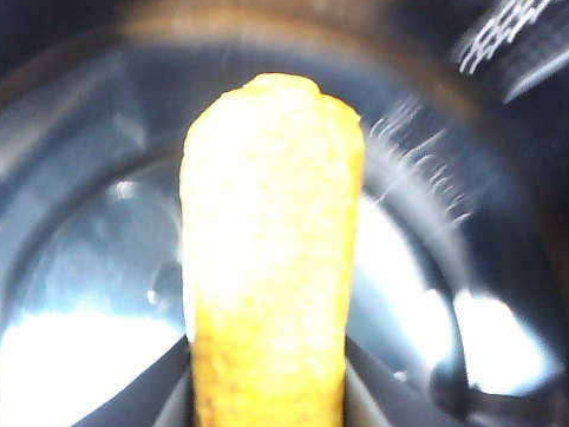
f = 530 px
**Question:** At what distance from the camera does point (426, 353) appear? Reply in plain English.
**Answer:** Looks like 6.9 inches.

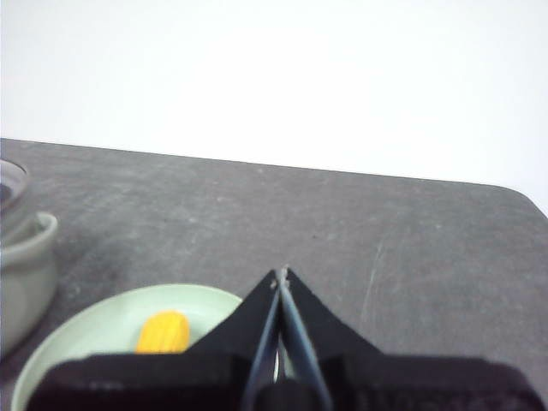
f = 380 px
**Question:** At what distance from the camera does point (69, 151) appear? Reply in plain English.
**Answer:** Looks like 33.3 inches.

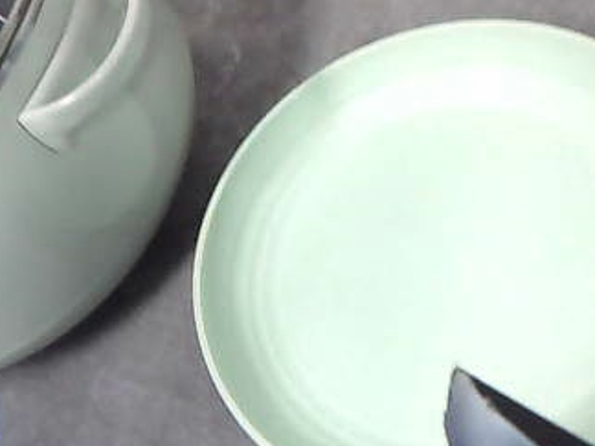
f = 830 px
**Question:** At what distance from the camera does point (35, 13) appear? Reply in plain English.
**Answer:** Looks like 11.4 inches.

